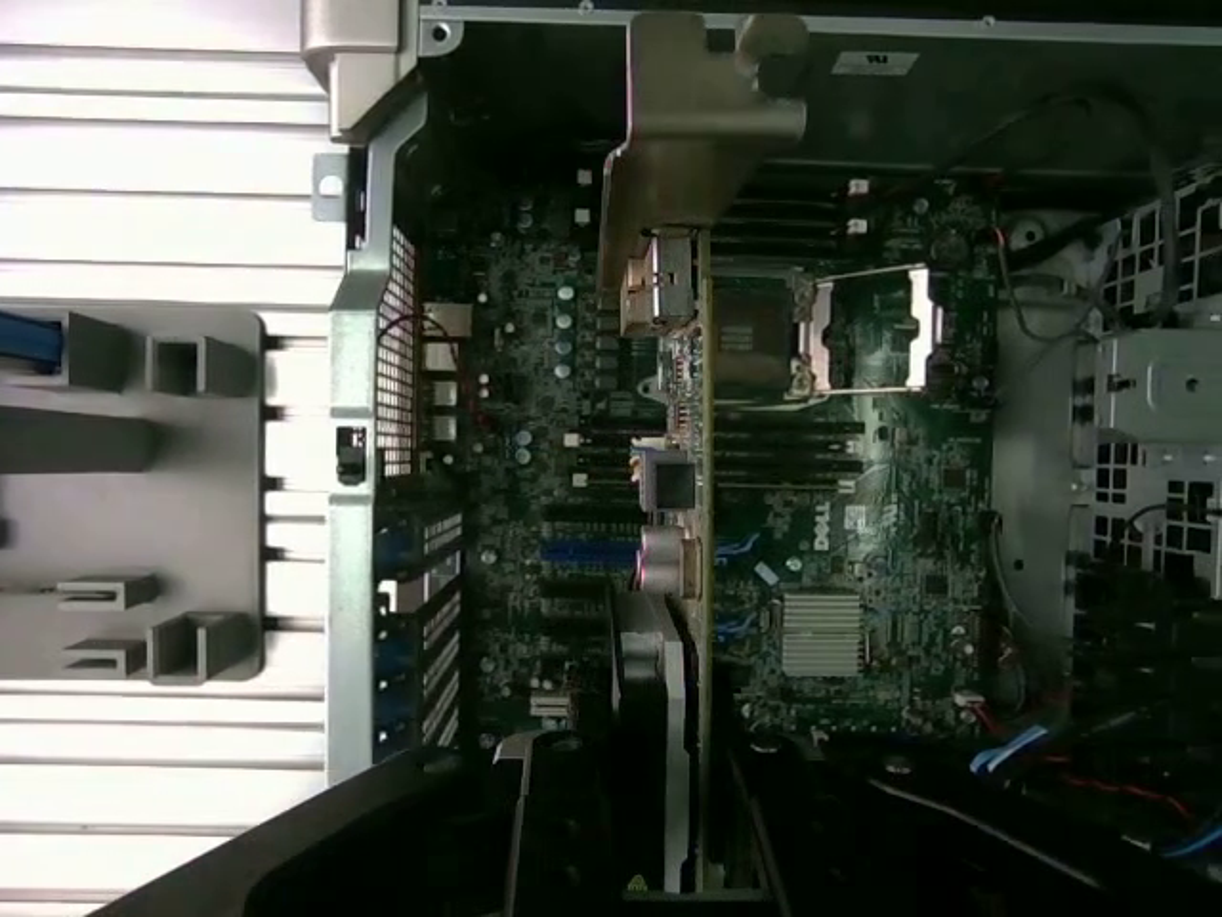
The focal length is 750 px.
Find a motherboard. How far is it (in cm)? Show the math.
Pixel: (846, 497)
Edge pixels: (444, 468), (990, 455)
Size in pixels = sqrt((990 - 444)**2 + (468 - 455)**2) = 546 px
True size ~ 29.7 cm
Depth = focal length * true size / size in pixels = 750 * 29.7 / 546 = 40.8 cm
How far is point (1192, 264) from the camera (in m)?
0.35
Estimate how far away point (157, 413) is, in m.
0.42
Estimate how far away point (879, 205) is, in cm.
40.0
